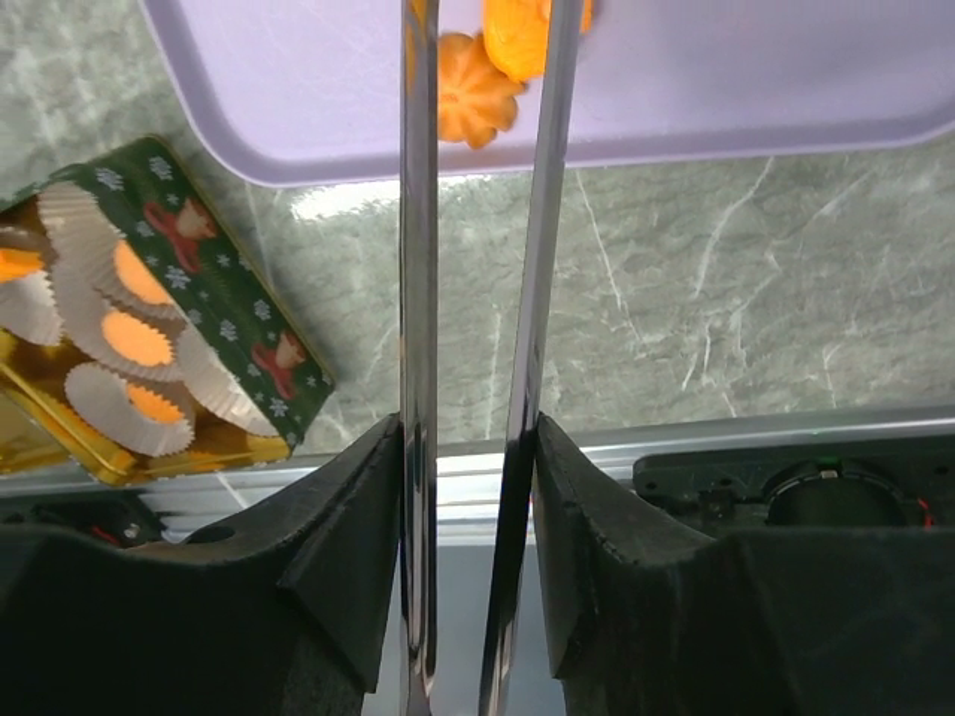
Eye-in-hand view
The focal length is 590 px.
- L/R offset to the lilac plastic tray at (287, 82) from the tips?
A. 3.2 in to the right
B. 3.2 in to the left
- B
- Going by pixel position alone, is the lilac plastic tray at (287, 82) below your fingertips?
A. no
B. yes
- A
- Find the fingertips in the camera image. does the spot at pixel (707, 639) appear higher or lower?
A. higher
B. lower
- B
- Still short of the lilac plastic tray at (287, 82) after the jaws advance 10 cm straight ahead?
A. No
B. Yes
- B
